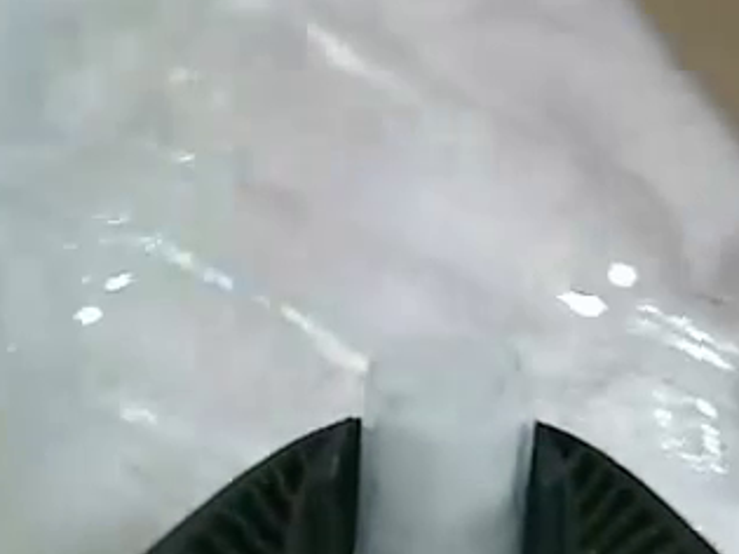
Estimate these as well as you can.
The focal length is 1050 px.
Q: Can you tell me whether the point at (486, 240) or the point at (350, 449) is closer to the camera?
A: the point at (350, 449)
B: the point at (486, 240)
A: A: the point at (350, 449)
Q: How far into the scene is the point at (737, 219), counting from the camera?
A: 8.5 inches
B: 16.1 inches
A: A: 8.5 inches
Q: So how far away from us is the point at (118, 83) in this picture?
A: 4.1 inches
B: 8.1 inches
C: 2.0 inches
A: B: 8.1 inches
